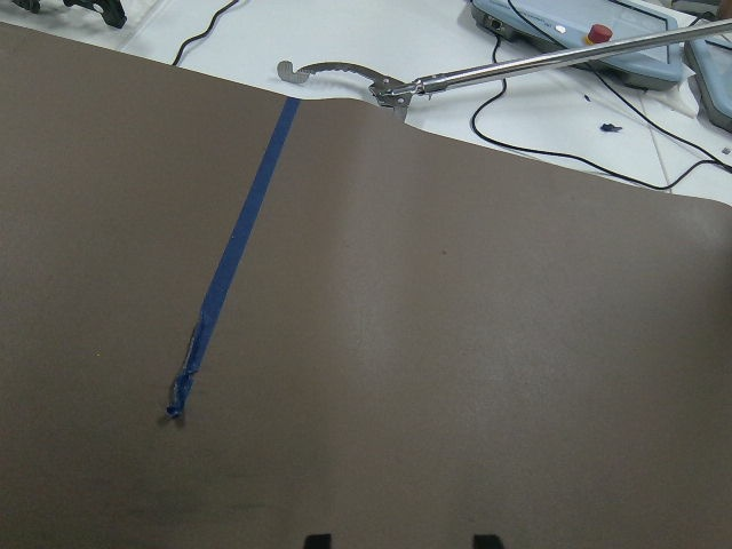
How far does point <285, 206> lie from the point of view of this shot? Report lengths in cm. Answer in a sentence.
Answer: Point <285, 206> sits 32.8 centimetres from the camera.
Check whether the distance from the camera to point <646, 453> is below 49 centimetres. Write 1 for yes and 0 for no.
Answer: 1
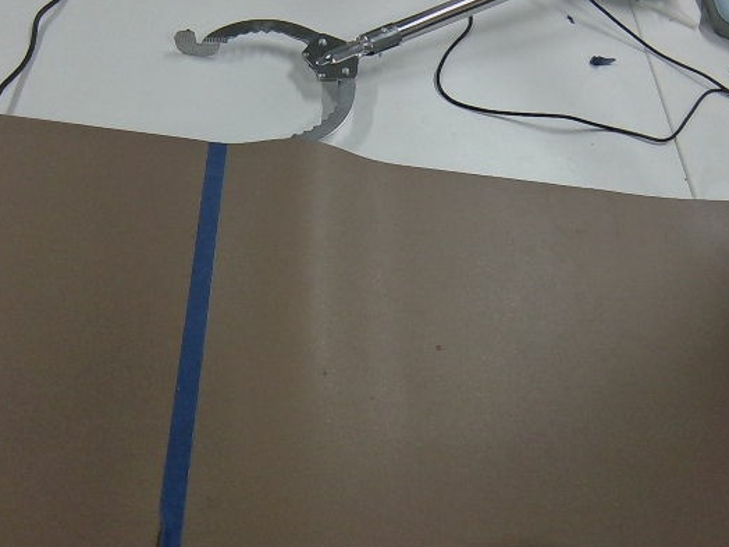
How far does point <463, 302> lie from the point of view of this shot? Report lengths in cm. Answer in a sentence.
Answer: Point <463, 302> sits 34.8 centimetres from the camera.
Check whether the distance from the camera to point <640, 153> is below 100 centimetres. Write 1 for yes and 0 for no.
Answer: 1
